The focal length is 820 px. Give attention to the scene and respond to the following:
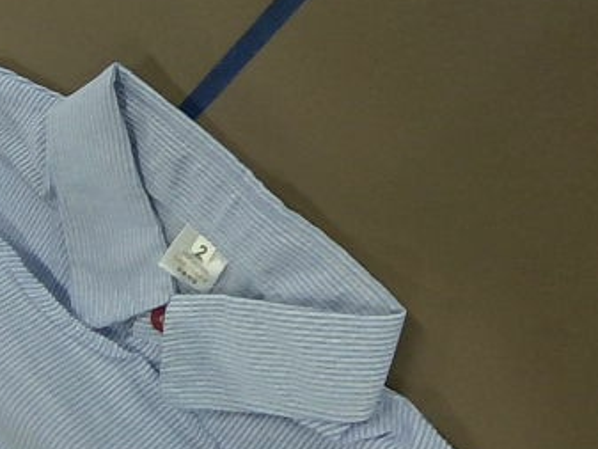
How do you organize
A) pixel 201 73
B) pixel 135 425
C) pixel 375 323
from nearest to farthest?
pixel 375 323 < pixel 201 73 < pixel 135 425

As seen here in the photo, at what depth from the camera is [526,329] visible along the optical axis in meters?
0.316

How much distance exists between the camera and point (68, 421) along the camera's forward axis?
39.4cm

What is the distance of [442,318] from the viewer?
32.7 centimetres

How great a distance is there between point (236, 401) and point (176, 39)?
15.7 centimetres

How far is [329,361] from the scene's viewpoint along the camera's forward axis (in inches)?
13.03

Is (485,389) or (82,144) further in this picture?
(82,144)

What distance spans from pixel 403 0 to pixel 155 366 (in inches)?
7.66

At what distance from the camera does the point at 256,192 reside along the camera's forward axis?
33.9 centimetres

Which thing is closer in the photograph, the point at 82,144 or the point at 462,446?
the point at 462,446

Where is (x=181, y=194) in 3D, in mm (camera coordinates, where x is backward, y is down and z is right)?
(-353, -13, -51)

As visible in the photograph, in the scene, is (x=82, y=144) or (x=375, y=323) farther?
(x=82, y=144)

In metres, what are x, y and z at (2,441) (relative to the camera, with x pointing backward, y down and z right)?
(-0.417, 0.109, -0.149)

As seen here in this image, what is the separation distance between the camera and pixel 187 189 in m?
0.352

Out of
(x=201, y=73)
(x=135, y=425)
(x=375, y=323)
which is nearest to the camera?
(x=375, y=323)

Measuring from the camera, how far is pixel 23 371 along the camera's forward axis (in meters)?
0.390

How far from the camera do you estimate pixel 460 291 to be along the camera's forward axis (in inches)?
12.68

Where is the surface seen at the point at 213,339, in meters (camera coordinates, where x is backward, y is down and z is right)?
(-0.354, 0.049, -0.037)

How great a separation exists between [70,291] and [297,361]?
0.385 feet

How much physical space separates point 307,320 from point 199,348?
56 mm

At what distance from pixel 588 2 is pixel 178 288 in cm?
20.3

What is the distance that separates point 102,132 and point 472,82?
157 millimetres

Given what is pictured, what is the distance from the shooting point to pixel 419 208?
12.65 inches
